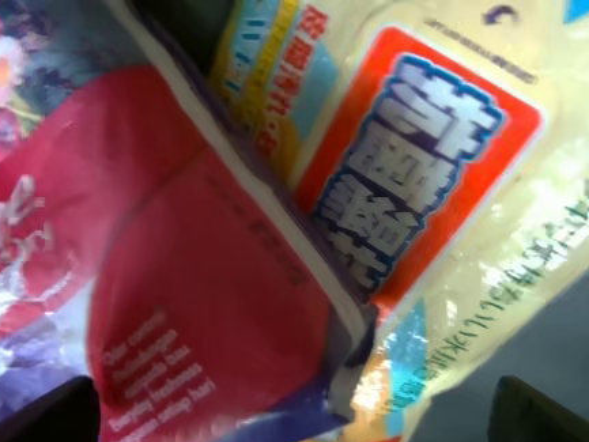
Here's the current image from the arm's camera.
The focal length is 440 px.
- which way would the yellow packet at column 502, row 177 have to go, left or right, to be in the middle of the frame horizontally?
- Left.
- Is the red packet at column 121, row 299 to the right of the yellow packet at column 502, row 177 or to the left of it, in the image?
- Left.
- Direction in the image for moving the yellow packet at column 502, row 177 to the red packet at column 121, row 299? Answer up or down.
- Down.
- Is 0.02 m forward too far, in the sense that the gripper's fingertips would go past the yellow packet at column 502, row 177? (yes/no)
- No.
